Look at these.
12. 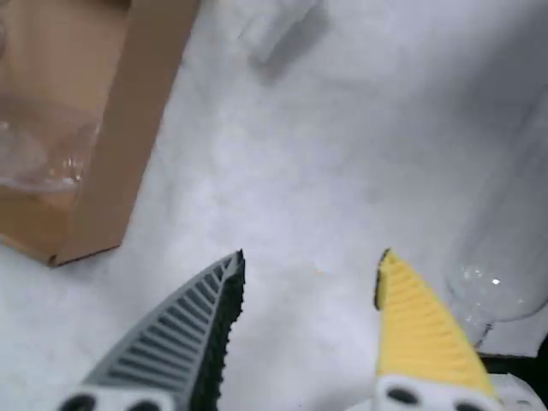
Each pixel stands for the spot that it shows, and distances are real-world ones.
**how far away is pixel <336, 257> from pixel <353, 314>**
Approx. 39 mm

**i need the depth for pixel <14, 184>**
Approx. 278 mm

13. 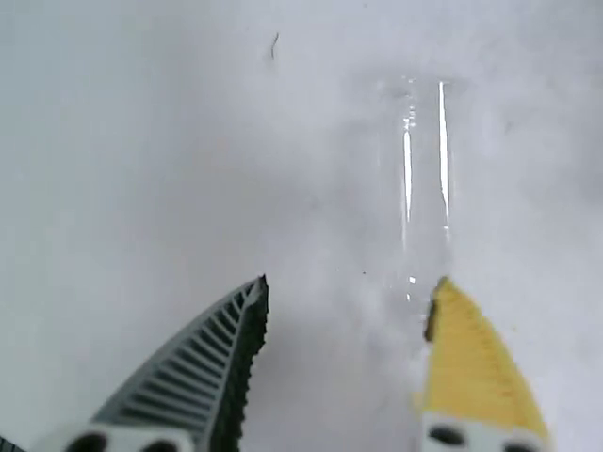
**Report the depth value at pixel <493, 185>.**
Approx. 186 mm

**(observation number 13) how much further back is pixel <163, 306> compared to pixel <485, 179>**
Approx. 48 mm

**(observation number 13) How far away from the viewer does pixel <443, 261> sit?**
Approx. 190 mm

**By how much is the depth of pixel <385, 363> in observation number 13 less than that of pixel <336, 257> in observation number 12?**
52 mm

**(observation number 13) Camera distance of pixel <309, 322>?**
Approx. 208 mm

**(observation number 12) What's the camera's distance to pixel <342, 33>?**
Approx. 238 mm

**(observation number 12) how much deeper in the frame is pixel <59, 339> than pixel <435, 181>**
Approx. 79 mm

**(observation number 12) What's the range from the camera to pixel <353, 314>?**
Approx. 249 mm

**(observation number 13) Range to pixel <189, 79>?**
Approx. 243 mm

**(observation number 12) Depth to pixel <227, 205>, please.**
Approx. 266 mm

